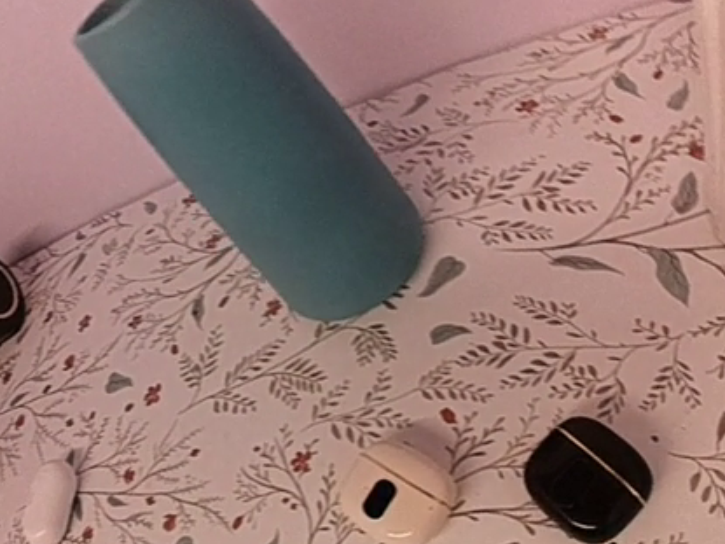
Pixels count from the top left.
Tell me the distance from the viewpoint to the surface at x=156, y=244.
1: 9 inches
2: 20 inches
=> 2: 20 inches
how far apart the surface at x=498, y=44 and the surface at x=671, y=431
1: 28 inches
2: 13 inches
=> 2: 13 inches
Find the real distance, not the image one, between the surface at x=352, y=205 and the surface at x=463, y=133.
1: 6 inches
2: 1 inch
3: 3 inches
=> 1: 6 inches
Depth estimate for the surface at x=671, y=431, please.
1: 19 inches
2: 39 inches
3: 9 inches
4: 79 inches
=> 3: 9 inches
Can you tell if the surface at x=463, y=133 is more than 8 inches away from the camera?
1: Yes
2: No
=> 1: Yes
Say which is nearer to the lens: the surface at x=149, y=492 or the surface at x=498, y=44.
1: the surface at x=149, y=492
2: the surface at x=498, y=44
=> 1: the surface at x=149, y=492
